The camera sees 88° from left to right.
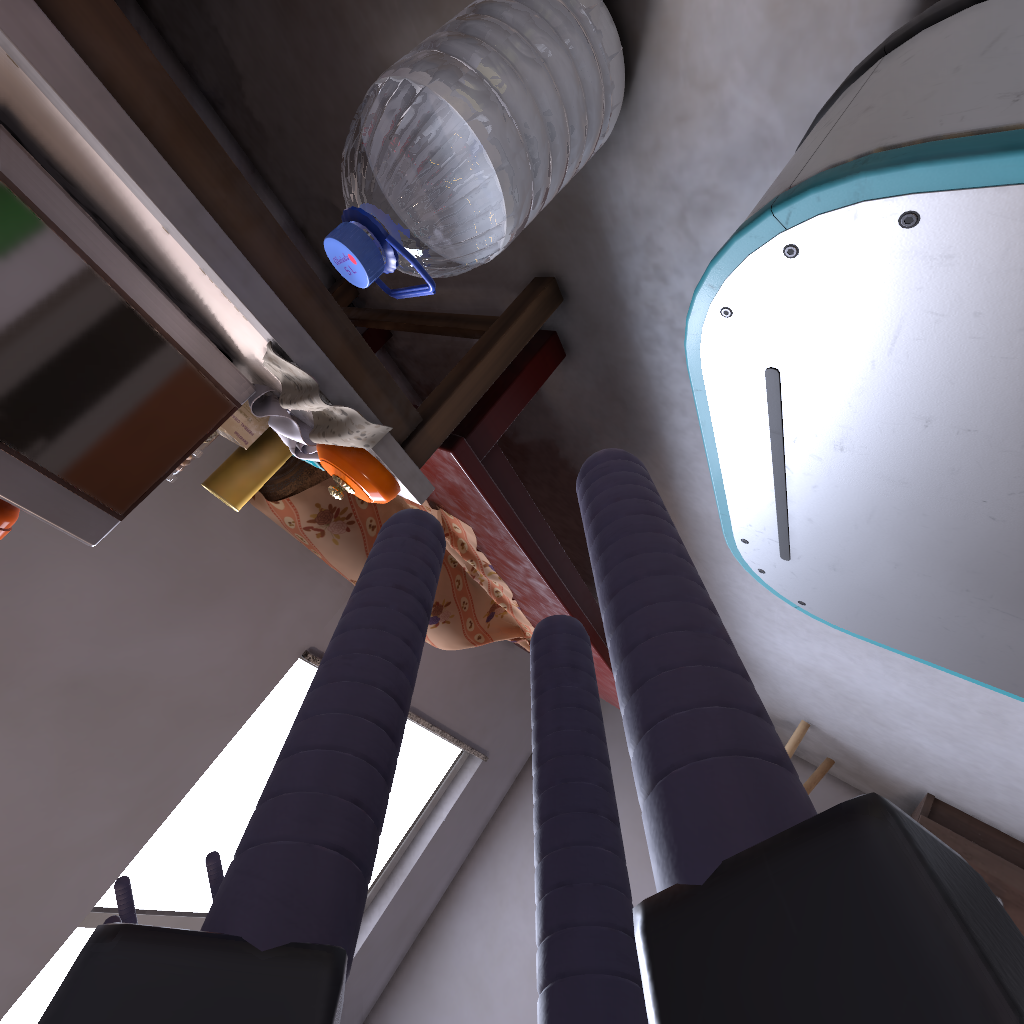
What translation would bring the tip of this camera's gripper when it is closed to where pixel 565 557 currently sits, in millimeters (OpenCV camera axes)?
(110, 88, 978)

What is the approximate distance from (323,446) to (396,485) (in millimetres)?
99

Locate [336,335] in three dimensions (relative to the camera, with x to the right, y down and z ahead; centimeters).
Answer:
(-19.4, -19.5, 58.0)

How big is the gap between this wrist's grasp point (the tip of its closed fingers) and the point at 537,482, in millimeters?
1318

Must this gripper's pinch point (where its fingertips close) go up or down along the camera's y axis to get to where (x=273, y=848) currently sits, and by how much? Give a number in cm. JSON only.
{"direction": "down", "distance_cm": 3.0}

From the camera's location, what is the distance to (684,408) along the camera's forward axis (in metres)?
0.845

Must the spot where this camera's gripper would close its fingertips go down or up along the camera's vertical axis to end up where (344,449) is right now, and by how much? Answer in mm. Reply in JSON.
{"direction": "up", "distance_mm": 83}

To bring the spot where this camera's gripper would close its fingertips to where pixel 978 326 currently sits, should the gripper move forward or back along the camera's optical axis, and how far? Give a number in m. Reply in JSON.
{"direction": "forward", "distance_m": 0.121}

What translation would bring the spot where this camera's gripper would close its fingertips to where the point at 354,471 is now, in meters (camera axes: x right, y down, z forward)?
(-0.194, -0.057, 0.490)

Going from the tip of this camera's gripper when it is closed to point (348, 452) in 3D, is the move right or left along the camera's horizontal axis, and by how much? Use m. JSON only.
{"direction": "left", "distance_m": 0.199}

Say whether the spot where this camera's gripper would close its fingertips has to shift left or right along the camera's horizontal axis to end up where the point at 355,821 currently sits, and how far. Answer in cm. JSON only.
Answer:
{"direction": "left", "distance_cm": 2.4}

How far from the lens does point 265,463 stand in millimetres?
817

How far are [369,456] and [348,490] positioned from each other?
0.066 meters

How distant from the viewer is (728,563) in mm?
1167

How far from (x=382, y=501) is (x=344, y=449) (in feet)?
0.286

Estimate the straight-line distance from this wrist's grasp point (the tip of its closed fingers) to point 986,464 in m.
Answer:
0.336

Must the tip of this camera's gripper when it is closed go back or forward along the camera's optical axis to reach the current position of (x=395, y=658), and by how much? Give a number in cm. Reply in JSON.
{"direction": "back", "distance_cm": 5.2}

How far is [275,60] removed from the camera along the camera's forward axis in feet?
2.546

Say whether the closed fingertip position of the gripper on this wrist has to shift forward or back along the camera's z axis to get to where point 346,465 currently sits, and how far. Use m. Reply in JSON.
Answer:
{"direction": "forward", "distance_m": 0.489}

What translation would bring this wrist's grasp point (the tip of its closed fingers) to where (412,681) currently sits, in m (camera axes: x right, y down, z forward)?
(-0.021, 0.021, -0.050)
